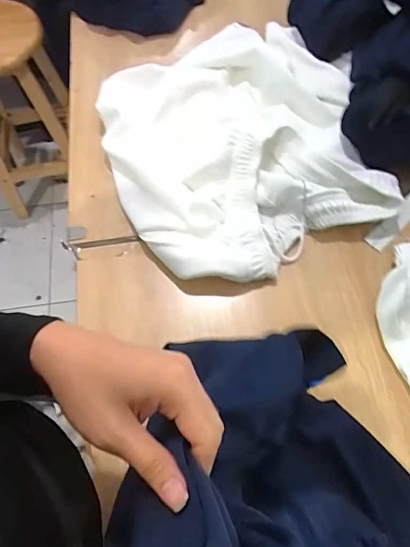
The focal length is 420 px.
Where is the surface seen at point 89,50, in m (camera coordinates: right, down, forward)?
(-0.217, -0.421, 0.787)

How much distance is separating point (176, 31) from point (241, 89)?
0.212 meters

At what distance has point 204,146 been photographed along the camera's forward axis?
0.589m

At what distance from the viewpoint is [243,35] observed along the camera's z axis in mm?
748

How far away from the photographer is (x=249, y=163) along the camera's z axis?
22.70 inches

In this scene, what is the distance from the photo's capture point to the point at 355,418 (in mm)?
471

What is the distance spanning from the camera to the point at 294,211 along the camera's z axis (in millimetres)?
571

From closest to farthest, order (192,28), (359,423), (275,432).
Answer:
(275,432)
(359,423)
(192,28)

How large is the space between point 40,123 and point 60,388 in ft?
5.244

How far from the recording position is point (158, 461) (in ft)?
0.914

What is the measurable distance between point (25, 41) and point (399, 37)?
94.3 centimetres

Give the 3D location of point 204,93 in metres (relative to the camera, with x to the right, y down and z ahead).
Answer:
(0.000, -0.277, 0.646)

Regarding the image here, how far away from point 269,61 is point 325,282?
1.196ft

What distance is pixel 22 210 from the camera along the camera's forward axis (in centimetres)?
163.1

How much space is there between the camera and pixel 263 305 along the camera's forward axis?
542 mm

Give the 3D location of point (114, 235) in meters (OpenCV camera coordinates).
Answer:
(-0.127, -0.054, 0.593)

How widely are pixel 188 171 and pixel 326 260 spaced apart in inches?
8.67

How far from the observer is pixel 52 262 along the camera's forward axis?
1598 millimetres

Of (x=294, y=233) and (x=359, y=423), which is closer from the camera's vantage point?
(x=359, y=423)

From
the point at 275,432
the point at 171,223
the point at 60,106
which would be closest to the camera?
the point at 275,432

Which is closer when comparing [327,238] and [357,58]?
[327,238]

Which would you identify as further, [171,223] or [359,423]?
[171,223]

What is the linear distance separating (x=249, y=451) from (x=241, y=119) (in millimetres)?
461
